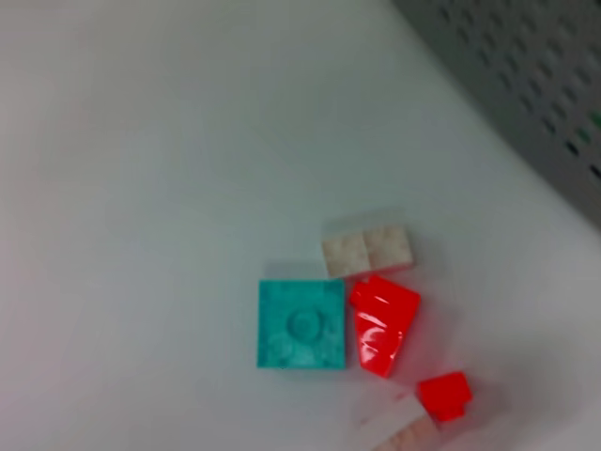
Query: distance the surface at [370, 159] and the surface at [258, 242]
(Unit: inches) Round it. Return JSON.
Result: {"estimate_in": 2}
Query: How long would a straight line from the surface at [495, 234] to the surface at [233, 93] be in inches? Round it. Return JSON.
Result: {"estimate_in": 5}
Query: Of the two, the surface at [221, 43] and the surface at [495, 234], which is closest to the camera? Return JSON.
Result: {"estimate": "surface at [495, 234]"}
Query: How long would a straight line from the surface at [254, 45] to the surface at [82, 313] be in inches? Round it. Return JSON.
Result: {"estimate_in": 5}
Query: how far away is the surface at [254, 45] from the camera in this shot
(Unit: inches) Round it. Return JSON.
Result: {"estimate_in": 9}
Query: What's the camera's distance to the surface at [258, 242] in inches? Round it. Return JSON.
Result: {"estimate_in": 9}
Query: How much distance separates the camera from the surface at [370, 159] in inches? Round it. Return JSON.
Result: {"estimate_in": 9}
